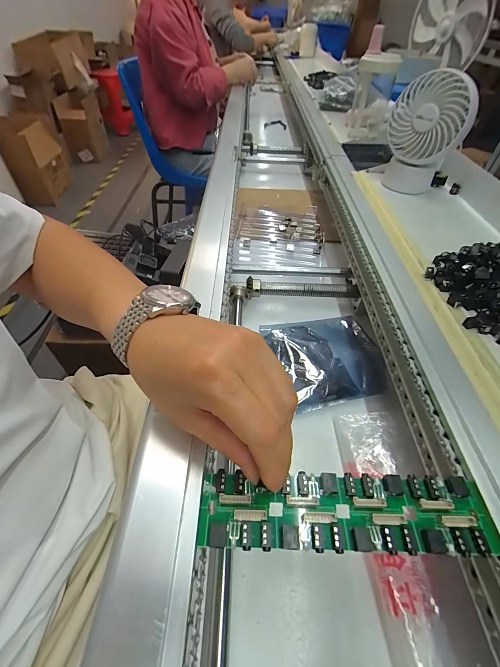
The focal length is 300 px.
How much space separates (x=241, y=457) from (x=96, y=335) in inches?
25.30

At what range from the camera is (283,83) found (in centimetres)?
134.0

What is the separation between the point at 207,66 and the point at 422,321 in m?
1.119

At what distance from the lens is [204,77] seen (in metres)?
0.950

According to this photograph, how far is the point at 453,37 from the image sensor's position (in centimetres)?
129.5

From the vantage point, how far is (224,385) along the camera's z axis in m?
0.155

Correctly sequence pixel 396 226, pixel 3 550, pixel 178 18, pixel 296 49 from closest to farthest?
1. pixel 3 550
2. pixel 396 226
3. pixel 178 18
4. pixel 296 49

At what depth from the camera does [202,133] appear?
1081 mm

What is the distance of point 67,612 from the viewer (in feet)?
0.920

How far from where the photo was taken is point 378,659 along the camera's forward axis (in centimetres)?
22.3

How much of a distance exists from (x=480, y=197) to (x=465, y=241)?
167mm

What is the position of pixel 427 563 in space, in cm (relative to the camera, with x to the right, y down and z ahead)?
(14.6, 19.0, 24.7)

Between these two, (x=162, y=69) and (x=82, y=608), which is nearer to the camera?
(x=82, y=608)

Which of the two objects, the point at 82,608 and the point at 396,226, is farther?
the point at 396,226

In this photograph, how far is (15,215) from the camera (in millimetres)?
282

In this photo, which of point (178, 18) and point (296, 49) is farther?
point (296, 49)

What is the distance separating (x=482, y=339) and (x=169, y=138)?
3.890 feet

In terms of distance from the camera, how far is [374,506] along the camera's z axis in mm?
196

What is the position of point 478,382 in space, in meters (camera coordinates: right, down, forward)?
(0.194, 0.041, 0.253)

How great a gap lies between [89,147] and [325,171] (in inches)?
88.18

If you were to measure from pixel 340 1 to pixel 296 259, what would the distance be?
5.679 ft

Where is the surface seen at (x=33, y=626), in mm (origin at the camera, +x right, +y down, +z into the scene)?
(-171, 231, 236)

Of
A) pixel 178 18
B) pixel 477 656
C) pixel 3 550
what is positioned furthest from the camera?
pixel 178 18
